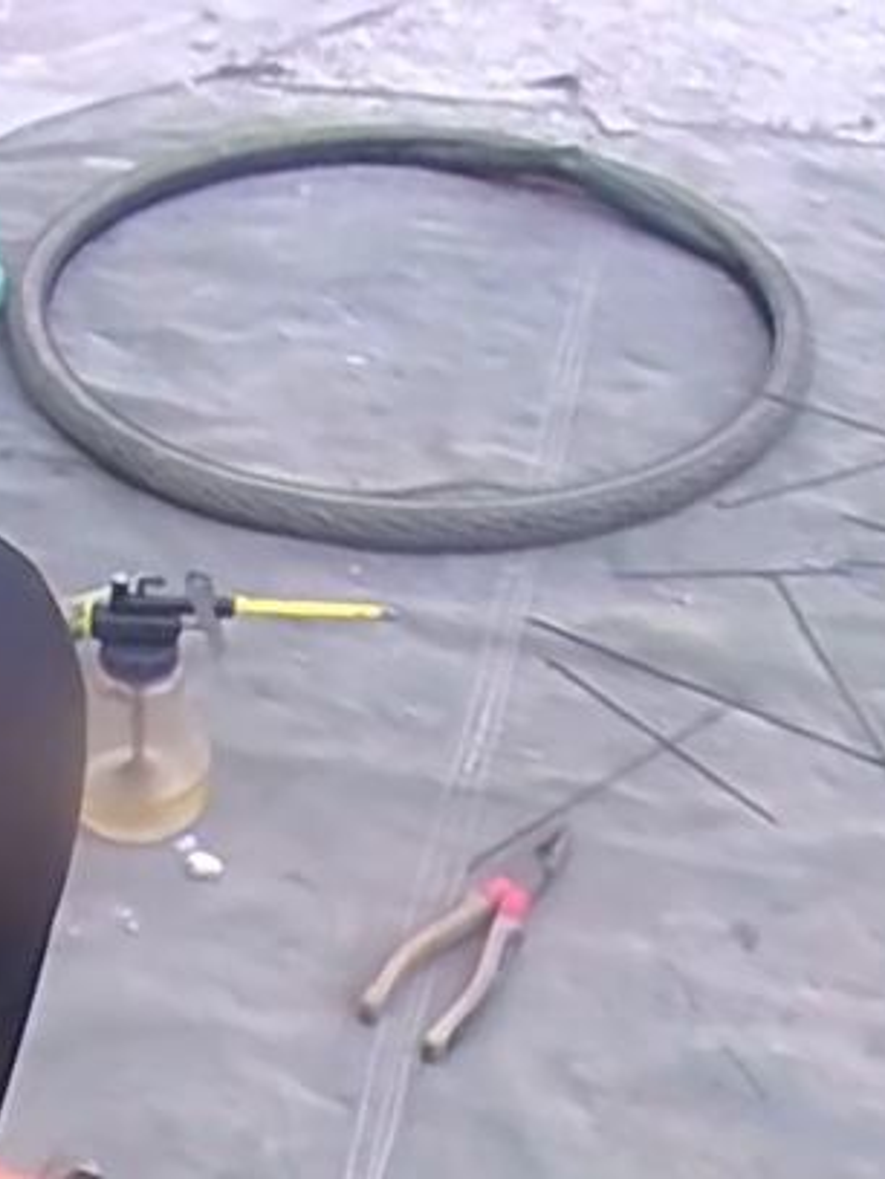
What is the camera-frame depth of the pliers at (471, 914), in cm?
86.1
